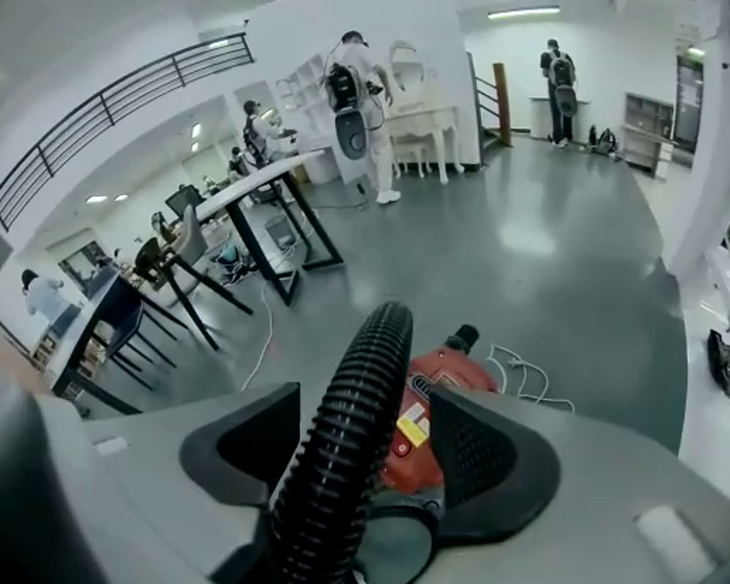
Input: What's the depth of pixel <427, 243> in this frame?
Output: 1.39 meters
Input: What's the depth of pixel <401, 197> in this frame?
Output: 2.04 meters
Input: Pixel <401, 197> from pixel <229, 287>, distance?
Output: 1.86 meters
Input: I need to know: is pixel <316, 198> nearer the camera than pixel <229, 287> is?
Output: No
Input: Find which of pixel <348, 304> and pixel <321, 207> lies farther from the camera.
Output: Pixel <321, 207>
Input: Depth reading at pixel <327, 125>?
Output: 2.69 meters
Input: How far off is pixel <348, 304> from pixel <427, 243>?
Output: 0.67 meters
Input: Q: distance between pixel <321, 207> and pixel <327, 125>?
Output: 1.49 meters
